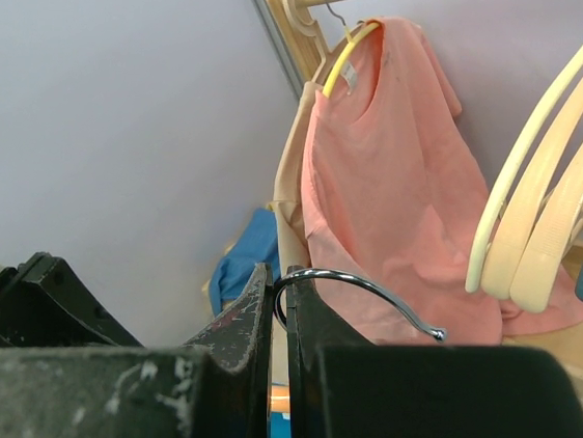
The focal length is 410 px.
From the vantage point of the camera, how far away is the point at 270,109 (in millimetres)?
988

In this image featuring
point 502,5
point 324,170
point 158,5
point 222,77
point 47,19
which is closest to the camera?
point 324,170

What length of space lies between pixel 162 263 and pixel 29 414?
2.899ft

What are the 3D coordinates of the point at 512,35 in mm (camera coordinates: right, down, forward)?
(338, -279, 610)

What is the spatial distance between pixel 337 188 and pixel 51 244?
54.3cm

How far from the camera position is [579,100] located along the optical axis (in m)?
0.283

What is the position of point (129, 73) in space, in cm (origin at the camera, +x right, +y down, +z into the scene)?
(-30.1, -27.1, 75.1)

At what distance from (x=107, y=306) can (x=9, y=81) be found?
43.5cm

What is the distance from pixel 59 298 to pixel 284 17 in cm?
42.4

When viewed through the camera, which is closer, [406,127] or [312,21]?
[312,21]

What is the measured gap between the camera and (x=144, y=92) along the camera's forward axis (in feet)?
2.548

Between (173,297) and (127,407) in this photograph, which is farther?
(173,297)

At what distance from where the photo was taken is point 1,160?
2.117 ft

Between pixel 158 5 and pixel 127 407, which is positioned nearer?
pixel 127 407

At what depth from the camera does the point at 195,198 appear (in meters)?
0.897

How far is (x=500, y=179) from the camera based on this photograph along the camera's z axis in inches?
11.86

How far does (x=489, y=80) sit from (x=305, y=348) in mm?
740

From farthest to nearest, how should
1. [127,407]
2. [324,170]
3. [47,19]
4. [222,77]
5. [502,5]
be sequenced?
1. [222,77]
2. [47,19]
3. [502,5]
4. [324,170]
5. [127,407]

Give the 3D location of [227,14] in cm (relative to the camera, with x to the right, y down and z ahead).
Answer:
(-13.6, -43.7, 86.0)

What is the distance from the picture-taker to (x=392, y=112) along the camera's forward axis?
582 mm

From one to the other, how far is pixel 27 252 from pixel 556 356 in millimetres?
871

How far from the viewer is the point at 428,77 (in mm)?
632

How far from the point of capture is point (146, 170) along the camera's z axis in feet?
2.658
